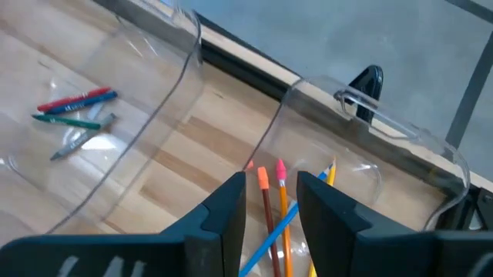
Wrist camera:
As a shutter curtain closes across the frame starting from the right, which is hidden last, the blue pen @ x=86, y=102 or the blue stick @ x=260, y=251?
=> the blue pen
Scanning the image column by column from right to left, which do you reach first, the blue stick @ x=260, y=251 or the blue pen @ x=86, y=102?
=> the blue stick
